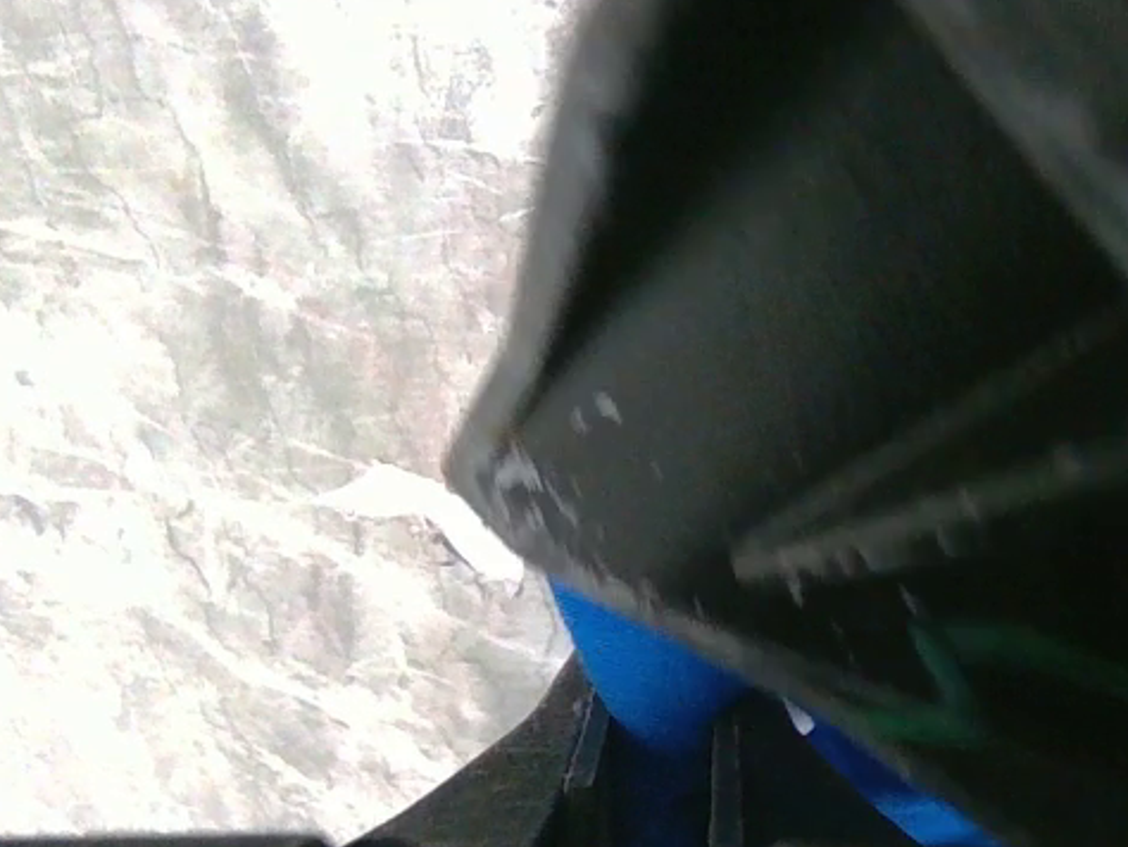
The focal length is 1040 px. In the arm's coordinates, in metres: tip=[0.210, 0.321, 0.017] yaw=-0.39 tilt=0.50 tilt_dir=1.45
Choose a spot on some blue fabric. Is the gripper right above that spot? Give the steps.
Blue fabric: pixel (665, 691)
Spot straight below the gripper: (689, 625)
Error right in the picture ≈ 0.005 m (measured in the arm's xy plane; from this camera angle, the point appears left of the landing spot)
Error up in the picture ≈ 0.016 m (measured in the arm's xy plane; from this camera angle, the point appears below the landing spot)
Picture right, in the arm's axes = (cos(yaw), sin(yaw)) = (cos(-0.39), sin(-0.39)) = (0.925, -0.380)
Picture up, in the arm's axes = (-sin(yaw), cos(yaw)) = (0.380, 0.925)
Move = error right × picture right + error up × picture up = 0.005 × (0.925, -0.380) + 0.016 × (0.380, 0.925) = (0.011, 0.013) m
Target = tip + move = (0.210, 0.321) + (0.011, 0.013) = (0.221, 0.334) m
Distance to move = √(0.011² + 0.013²) = 0.017 m
Lined up (within 0.02 m)? 0.017 < 0.02, so yes
